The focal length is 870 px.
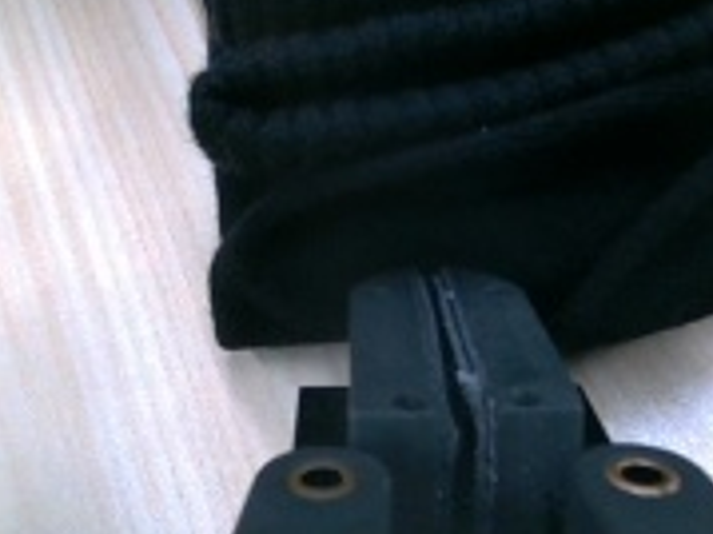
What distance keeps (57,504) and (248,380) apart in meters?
0.031

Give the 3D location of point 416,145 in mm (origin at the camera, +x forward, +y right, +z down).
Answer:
(86, 6, -12)

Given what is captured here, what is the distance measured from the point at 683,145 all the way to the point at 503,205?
19 mm

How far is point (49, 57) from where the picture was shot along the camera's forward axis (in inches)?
6.22

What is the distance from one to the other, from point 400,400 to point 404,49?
3.7 cm

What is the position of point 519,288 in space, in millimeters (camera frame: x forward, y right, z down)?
(88, 16, 2)

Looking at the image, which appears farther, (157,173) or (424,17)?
(157,173)

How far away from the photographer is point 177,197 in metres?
0.137

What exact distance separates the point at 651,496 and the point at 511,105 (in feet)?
0.131

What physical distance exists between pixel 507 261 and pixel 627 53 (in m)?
0.024

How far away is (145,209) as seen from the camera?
0.137 meters

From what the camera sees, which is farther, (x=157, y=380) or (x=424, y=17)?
(x=157, y=380)

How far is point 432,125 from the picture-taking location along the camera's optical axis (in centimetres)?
8.6

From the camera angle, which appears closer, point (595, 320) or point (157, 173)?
point (595, 320)

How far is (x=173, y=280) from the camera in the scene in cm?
13.0

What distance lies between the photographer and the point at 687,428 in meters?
0.106

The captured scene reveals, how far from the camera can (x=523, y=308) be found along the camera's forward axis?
0.271ft

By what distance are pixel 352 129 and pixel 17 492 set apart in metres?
0.073

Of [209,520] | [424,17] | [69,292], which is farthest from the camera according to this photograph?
[69,292]

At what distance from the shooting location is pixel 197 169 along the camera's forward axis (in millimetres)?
139

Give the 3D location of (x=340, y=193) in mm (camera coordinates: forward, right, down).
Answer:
(88, -2, -7)

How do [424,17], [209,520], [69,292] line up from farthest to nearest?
[69,292] > [209,520] > [424,17]

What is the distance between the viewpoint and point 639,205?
0.292ft
